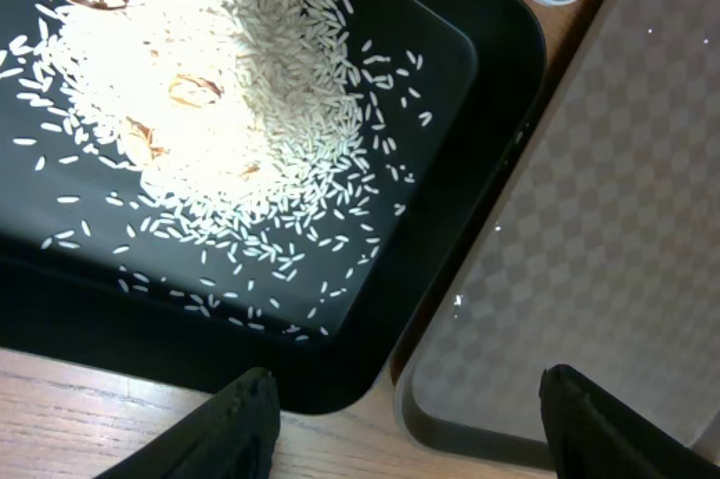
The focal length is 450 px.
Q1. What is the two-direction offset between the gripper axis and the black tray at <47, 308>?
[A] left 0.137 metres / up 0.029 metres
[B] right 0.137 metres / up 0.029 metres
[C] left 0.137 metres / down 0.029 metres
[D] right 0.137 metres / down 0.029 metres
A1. C

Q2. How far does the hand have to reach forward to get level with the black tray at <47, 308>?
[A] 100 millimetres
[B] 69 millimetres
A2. B

